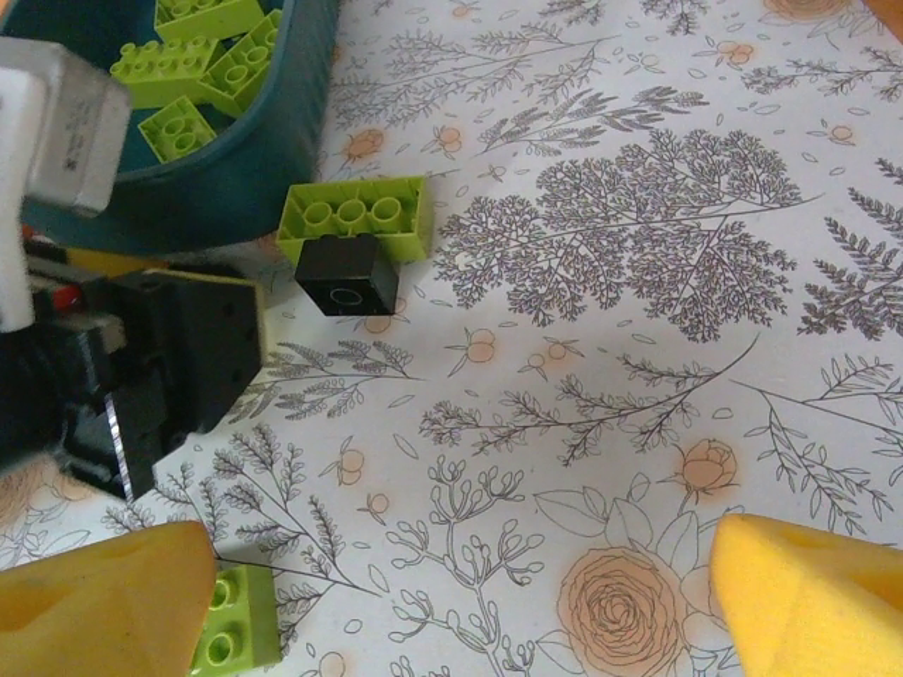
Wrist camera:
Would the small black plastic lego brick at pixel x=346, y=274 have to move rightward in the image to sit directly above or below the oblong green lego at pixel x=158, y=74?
no
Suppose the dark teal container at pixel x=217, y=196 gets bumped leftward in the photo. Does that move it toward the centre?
no
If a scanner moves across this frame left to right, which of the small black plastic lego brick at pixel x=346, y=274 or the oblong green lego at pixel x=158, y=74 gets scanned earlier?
the oblong green lego
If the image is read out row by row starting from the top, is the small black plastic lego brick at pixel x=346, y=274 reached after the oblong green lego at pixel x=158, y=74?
yes
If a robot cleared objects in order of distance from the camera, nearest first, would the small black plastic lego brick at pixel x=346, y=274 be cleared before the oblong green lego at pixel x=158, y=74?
yes
